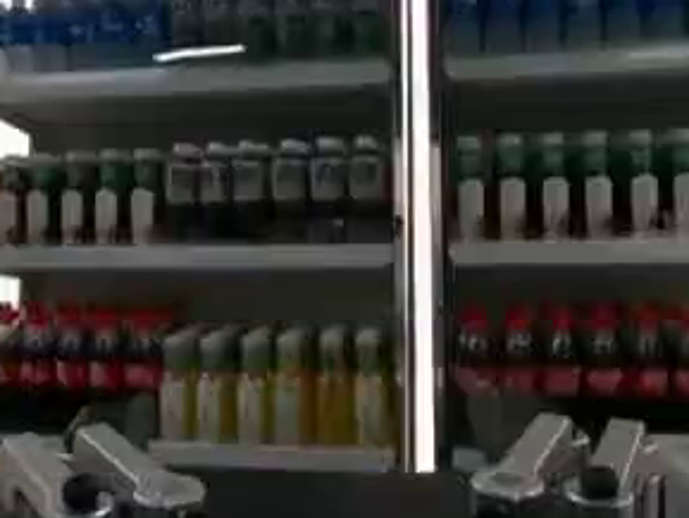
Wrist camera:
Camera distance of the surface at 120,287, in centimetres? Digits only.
179.8
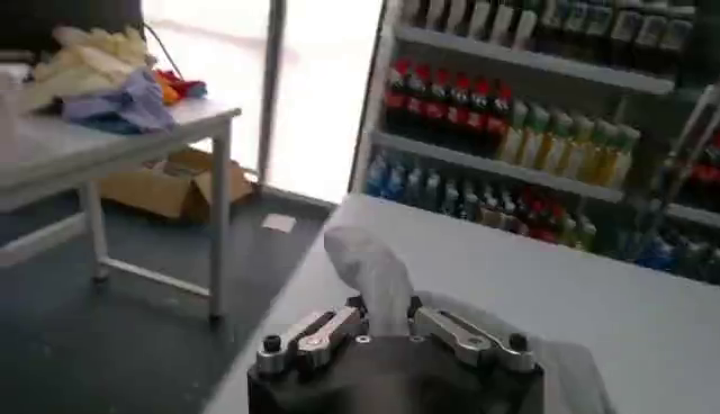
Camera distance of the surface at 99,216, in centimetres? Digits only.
133.6
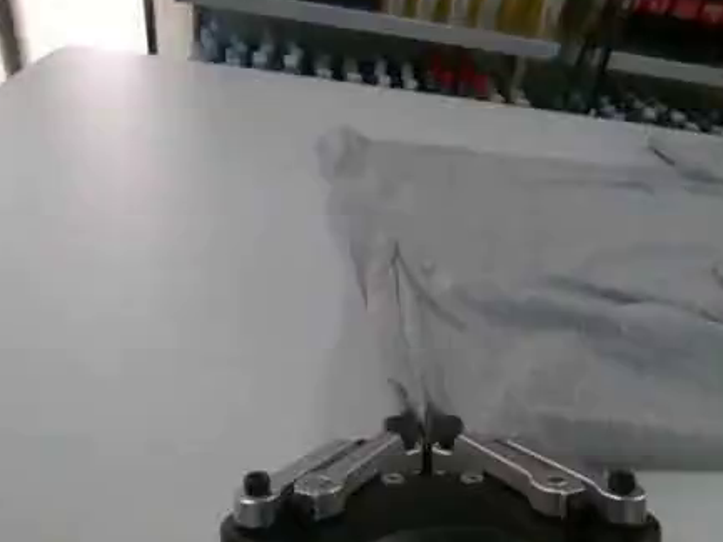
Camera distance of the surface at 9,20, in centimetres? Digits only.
179.0
